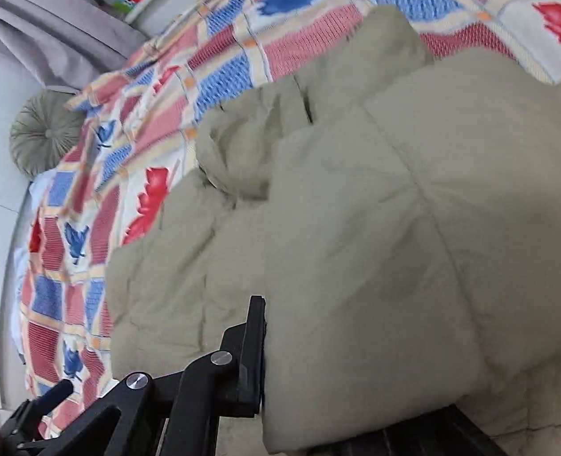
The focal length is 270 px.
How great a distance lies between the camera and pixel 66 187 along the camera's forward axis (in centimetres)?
53.2

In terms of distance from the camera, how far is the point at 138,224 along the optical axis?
38.4cm

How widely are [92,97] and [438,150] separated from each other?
3.096ft

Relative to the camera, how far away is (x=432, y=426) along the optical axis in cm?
4.3

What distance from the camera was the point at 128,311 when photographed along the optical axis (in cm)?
26.1

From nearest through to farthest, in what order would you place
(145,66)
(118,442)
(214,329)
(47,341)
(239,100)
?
1. (118,442)
2. (214,329)
3. (239,100)
4. (47,341)
5. (145,66)

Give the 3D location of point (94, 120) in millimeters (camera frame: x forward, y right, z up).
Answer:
(603, -524, 311)

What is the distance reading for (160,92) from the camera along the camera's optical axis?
0.415m

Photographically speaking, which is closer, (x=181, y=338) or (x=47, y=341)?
(x=181, y=338)

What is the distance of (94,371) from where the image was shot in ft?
1.110

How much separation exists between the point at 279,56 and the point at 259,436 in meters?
0.400

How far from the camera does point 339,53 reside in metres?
0.173

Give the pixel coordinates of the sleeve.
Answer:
[389, 288]

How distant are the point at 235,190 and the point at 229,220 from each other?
1.10 inches

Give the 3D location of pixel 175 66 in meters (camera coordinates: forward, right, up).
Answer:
(0.456, -0.211, 0.330)

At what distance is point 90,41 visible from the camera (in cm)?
66.2

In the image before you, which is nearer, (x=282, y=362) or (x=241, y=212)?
(x=282, y=362)

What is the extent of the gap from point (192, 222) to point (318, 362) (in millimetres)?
206
